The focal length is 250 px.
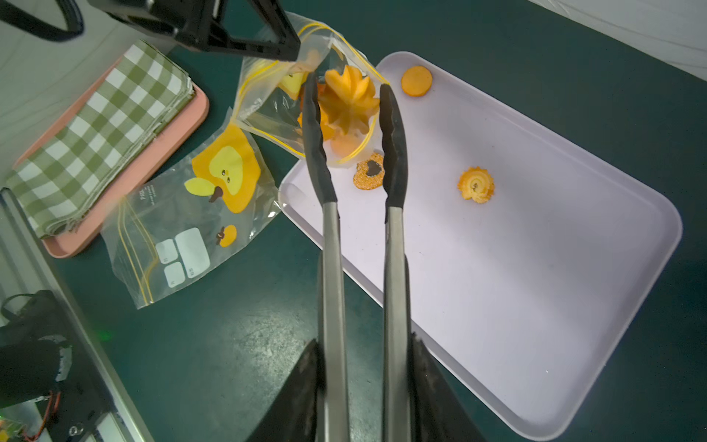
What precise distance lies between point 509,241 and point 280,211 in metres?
0.28

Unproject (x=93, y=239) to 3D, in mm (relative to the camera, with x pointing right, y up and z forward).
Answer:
(-402, -33, 369)

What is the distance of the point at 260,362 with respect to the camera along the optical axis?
29.0 centimetres

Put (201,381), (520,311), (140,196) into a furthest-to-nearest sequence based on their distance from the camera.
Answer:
(140,196), (201,381), (520,311)

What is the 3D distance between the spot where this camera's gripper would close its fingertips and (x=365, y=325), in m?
0.20

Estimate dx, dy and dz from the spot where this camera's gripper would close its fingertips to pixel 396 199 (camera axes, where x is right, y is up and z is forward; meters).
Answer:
(0.013, 0.056, 0.004)

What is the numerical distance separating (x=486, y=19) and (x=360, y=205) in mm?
317

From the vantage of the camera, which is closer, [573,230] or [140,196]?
[573,230]

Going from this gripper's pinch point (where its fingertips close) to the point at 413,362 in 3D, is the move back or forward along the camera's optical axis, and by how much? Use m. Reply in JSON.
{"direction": "back", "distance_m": 0.018}

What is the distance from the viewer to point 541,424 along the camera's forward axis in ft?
0.77

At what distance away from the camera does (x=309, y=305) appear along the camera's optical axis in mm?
297

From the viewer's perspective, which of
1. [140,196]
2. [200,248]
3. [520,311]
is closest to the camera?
[520,311]

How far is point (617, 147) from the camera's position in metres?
0.29

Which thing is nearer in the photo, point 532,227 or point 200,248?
point 532,227

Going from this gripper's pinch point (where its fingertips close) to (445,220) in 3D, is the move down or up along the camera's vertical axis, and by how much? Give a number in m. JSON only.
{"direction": "up", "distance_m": 0.045}

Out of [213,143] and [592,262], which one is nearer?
[592,262]

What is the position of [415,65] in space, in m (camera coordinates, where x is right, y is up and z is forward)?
(0.076, 0.200, 0.355)

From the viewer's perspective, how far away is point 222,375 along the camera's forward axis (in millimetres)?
293

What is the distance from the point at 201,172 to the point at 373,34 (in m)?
0.33

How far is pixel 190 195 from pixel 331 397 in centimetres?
37.9

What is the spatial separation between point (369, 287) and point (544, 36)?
1.294ft

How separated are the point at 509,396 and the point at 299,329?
8.91 inches

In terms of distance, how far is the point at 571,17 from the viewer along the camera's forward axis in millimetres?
342

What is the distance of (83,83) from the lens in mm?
413

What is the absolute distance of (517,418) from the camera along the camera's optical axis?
239 mm

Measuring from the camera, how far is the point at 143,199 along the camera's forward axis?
0.36 meters

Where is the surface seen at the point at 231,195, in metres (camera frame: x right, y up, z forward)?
(-0.183, 0.027, 0.346)
